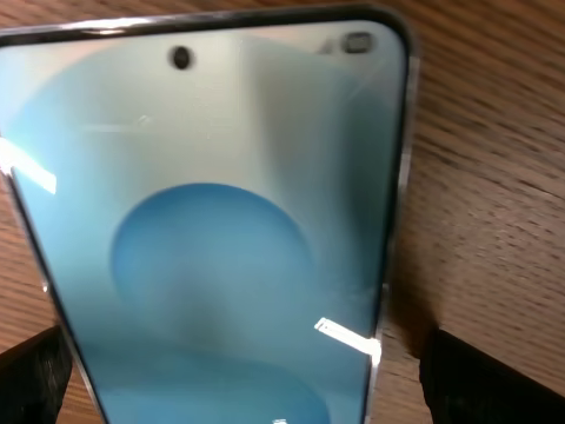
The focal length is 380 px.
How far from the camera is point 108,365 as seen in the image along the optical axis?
91 millimetres

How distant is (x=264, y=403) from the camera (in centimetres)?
9.9

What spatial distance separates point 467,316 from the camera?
99 mm

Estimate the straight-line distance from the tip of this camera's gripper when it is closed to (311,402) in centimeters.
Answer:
2.4

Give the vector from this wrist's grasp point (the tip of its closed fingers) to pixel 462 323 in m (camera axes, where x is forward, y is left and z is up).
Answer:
(0.005, -0.054, 0.006)

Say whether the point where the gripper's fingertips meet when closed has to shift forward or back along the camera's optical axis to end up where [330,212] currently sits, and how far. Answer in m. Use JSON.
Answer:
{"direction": "back", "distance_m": 0.020}

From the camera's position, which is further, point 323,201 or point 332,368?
point 332,368

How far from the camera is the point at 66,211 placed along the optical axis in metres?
0.071

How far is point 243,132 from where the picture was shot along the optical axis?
66mm

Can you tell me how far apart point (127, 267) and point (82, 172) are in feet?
0.072

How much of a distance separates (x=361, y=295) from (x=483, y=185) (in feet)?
0.111

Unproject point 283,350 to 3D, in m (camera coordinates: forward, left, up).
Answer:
(0.091, 0.000, -0.033)

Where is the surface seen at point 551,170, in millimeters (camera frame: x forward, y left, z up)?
(82, -55, 9)

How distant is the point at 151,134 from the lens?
65 mm

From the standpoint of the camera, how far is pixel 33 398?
0.247ft

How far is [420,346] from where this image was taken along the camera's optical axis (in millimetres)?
103

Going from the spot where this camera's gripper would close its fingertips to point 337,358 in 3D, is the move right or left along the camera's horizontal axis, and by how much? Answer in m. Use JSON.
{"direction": "right", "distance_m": 0.022}

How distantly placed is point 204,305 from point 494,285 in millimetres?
69

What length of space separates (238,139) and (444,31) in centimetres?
4.0

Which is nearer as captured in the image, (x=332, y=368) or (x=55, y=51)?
(x=55, y=51)

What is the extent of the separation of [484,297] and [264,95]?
0.073 m

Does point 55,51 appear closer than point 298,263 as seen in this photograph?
Yes

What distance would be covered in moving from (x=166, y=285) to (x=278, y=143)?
0.128ft

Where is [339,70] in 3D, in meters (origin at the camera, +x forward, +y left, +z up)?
(0.063, -0.009, 0.023)

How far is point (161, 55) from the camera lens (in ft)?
0.195
